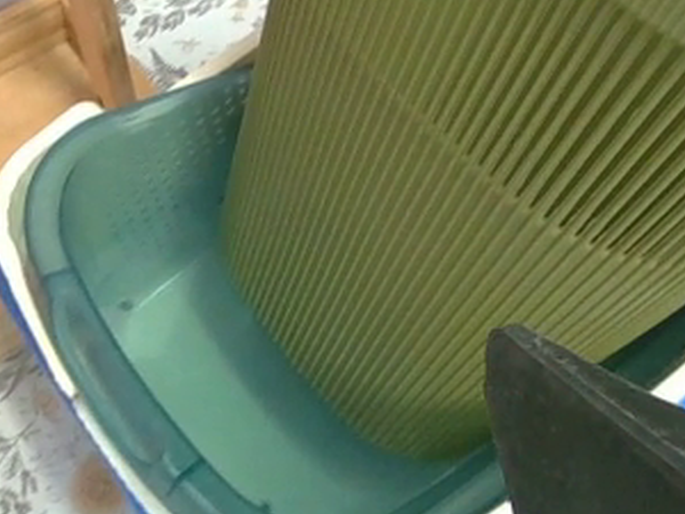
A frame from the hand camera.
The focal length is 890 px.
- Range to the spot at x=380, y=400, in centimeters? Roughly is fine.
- 43 centimeters
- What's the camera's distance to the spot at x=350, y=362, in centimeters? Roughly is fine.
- 43 centimeters
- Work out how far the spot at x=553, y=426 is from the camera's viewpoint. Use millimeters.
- 125 millimeters
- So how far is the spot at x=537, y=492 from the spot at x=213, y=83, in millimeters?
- 379 millimeters
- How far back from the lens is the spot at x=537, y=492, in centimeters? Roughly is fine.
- 13 centimeters
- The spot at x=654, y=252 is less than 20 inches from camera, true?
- Yes
